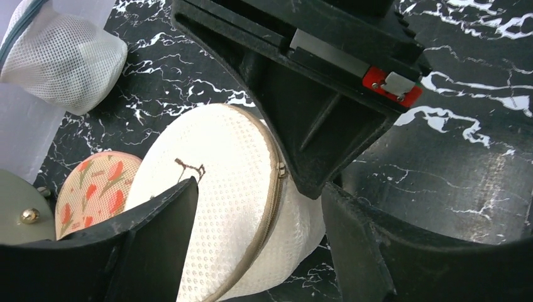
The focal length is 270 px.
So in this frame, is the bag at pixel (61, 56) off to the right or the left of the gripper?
Left
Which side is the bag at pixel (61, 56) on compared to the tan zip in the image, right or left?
Left
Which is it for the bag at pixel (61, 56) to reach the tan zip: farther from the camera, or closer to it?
Closer
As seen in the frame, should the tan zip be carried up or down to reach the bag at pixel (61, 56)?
Up
